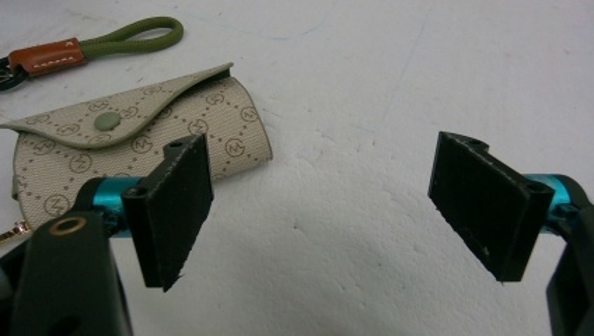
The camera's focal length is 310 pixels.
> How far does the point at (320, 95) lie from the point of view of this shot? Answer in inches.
7.3 in
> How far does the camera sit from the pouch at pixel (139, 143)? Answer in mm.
127 mm
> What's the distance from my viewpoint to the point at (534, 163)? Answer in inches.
6.2 in
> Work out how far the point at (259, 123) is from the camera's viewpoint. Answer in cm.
14.1 cm
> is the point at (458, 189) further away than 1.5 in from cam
Yes
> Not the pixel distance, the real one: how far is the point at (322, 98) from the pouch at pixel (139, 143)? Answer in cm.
10.4 cm
